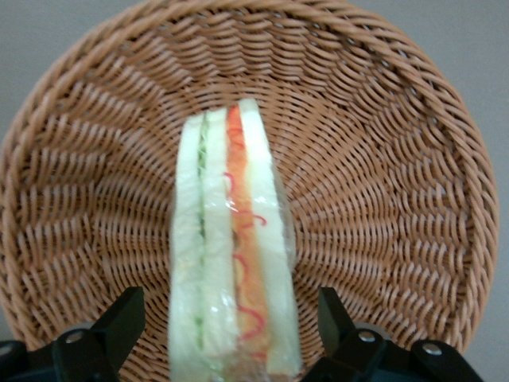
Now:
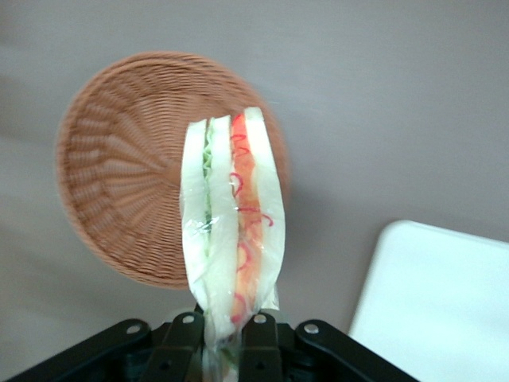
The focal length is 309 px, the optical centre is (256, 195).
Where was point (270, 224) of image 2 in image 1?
moved
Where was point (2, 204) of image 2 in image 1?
out of view
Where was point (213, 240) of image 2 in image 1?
moved
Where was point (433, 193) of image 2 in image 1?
out of view
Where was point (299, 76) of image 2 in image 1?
[497, 120]
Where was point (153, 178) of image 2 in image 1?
hidden
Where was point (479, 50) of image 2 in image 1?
out of view
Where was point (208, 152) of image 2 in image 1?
moved
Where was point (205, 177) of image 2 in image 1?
moved
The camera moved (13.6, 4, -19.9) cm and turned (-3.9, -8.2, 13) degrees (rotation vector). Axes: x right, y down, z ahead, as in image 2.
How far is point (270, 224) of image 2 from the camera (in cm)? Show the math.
Match in image 1: it moved, so can't triangulate
Estimated depth ≈ 14.1 cm
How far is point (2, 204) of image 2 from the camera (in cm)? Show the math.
Match in image 1: out of view, so can't triangulate
Estimated depth ≈ 46.0 cm
